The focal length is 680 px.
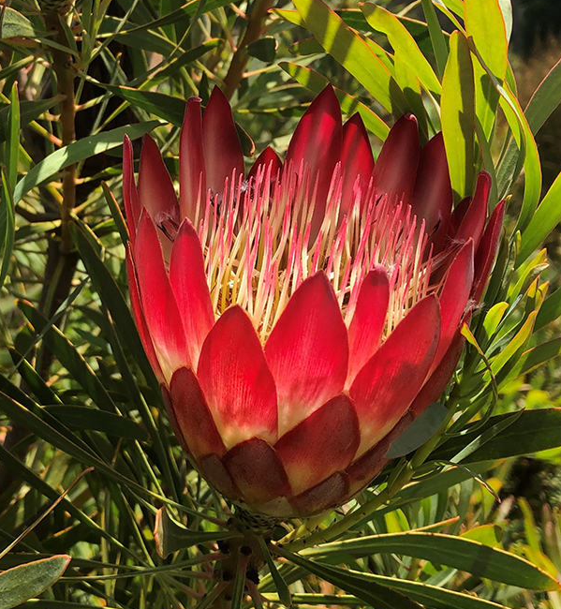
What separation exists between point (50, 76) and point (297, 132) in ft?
0.79

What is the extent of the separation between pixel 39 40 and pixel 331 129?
0.54ft

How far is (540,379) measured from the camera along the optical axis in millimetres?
940

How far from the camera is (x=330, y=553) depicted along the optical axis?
1.22 ft

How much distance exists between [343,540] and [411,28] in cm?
32

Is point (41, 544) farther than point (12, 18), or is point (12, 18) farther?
point (41, 544)

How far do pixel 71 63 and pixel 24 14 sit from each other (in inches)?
1.4

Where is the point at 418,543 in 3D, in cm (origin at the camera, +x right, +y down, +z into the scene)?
(7, 12, 33)

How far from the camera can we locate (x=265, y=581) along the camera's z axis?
424 mm

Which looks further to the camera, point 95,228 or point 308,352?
point 95,228

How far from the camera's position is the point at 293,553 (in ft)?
1.16

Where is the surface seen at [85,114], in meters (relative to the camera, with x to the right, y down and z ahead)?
(-0.15, -0.14, 0.52)

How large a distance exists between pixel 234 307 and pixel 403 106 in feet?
0.60

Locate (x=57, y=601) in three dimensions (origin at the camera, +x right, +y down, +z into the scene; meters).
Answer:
(-0.11, 0.15, 0.35)

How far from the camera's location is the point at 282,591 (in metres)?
0.31

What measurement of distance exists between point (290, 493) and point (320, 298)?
9 cm

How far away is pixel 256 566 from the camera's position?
1.19 feet

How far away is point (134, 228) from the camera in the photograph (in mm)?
320

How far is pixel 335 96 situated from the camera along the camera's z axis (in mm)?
396

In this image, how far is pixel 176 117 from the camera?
0.41 meters

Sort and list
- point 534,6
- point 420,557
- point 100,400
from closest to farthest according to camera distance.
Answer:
point 420,557, point 100,400, point 534,6

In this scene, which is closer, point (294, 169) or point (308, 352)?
point (308, 352)

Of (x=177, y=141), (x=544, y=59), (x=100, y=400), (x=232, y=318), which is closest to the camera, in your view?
(x=232, y=318)
